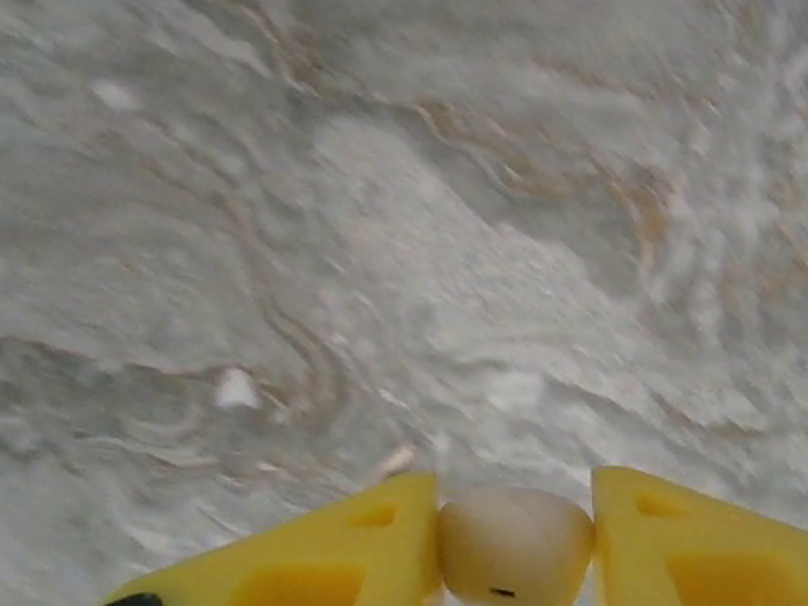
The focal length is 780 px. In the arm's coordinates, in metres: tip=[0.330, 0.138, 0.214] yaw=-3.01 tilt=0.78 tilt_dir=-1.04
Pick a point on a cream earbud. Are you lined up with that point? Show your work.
Cream earbud: pixel (517, 545)
Where the gripper would land if lowered vertically: (518, 509)
Error right in the image ≈ 0.004 m
Error up in the image ≈ -0.002 m
Image right, in the arm's axes = (cos(yaw), sin(yaw)) = (cos(-3.01), sin(-3.01)) = (-0.991, -0.131)
Image up, in the arm's axes = (-sin(yaw), cos(yaw)) = (0.131, -0.991)
Move = error right × image right + error up × image up = 0.004 × (-0.991, -0.131) + (-0.002) × (0.131, -0.991) = (-0.004, 0.001) m
Target = tip + move = (0.330, 0.138) + (-0.004, 0.001) = (0.326, 0.139) m
Length of the move = √((-0.004)² + 0.001²) = 0.004 m
Lined up (within 0.02 m)? 0.004 < 0.02, so yes
